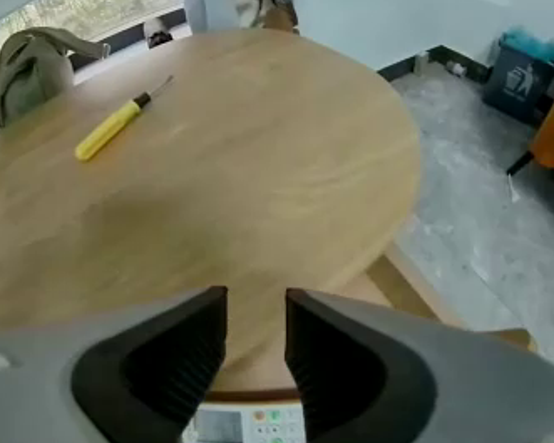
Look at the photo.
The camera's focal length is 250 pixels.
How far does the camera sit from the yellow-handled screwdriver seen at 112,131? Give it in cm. Roughly 24.0 cm from the viewpoint.
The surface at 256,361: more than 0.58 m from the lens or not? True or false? false
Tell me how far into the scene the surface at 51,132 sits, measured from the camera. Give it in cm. About 26.9 cm.
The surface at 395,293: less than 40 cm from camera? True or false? true
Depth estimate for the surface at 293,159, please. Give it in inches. It's roughly 8.3 in from the lens.
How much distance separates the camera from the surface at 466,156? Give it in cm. About 75.9 cm from the camera.
